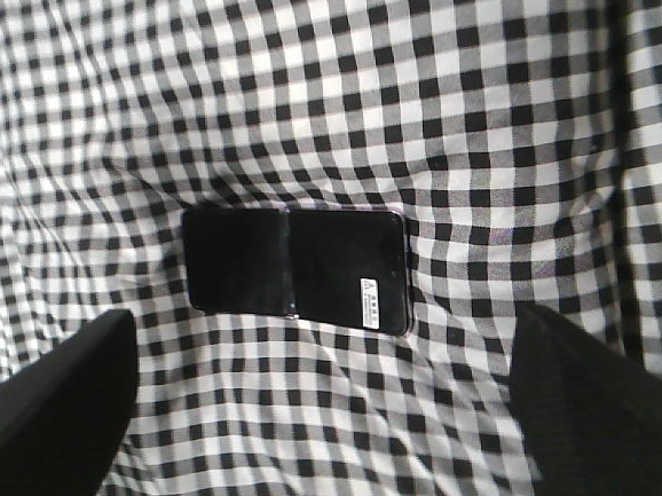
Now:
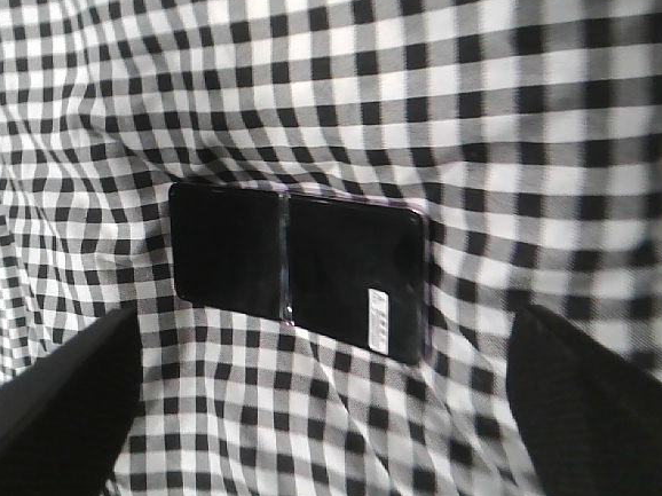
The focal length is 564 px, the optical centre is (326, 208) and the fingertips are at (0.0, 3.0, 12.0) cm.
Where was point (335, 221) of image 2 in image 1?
[328, 227]
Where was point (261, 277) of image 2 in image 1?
[267, 281]
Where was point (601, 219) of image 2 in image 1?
[531, 204]
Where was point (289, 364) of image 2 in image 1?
[295, 351]
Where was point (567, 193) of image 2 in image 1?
[506, 187]
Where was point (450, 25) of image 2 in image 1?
[414, 72]
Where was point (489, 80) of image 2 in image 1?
[444, 110]
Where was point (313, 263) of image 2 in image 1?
[311, 263]
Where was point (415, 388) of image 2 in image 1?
[403, 353]
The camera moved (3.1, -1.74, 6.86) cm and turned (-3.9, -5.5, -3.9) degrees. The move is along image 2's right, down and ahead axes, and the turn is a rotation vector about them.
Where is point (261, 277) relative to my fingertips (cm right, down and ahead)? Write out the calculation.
Same point in image 1: (267, 281)
Lens distortion: small
With the camera's turn undone = (267, 281) rotated by (3.9, 5.5, 3.9) degrees = (318, 240)
Shift in x = 318 - 261 = 57 px
Pixels from centre = 318 - 326 = -8 px
Depth = (focal length * move right - pixels from centre * move ahead) / shift = (564 * 3.1 - (-8) * 6.86) / 57 = (1748.4 - (-54.88)) / 57 = 1803.28 / 57 = 31.6 cm
Right of the camera = (x - centre x) * depth / focal length = (261 - 326) * 31.6 / 564 = -3.6 cm
Down from the camera = (y - centre y) * depth / focal length = (277 - 208) * 31.6 / 564 = 3.9 cm
Offset = (right, down, depth) - fingertips = (-3.6, 3.9, 31.6) - (0.0, 3.0, 12.0) = (-3.6, 0.9, 19.6) cm
Would closing now pinch that exact spot? no
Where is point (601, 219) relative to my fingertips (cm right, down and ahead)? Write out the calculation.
Same point in image 1: (531, 204)
Lens distortion: small
With the camera's turn undone = (531, 204) rotated by (3.9, 5.5, 3.9) degrees = (596, 181)
Shift in y = 181 - 219 = -38 px
Pixels from centre = 181 - 208 = -27 px
Depth = (focal length * move down - pixels from centre * move ahead) / shift = (564 * (-1.74) - (-27) * 6.86) / (-38) = (-981.36 - (-185.22)) / (-38) = -796.14 / (-38) = 21.0 cm
Right of the camera = (x - centre x) * depth / focal length = (601 - 326) * 21.0 / 564 = 10.2 cm
Down from the camera = (y - centre y) * depth / focal length = (219 - 208) * 21.0 / 564 = 0.4 cm
Offset = (right, down, depth) - fingertips = (10.2, 0.4, 21.0) - (0.0, 3.0, 12.0) = (10.2, -2.6, 9.0) cm
Would closing now pinch that exact spot? no
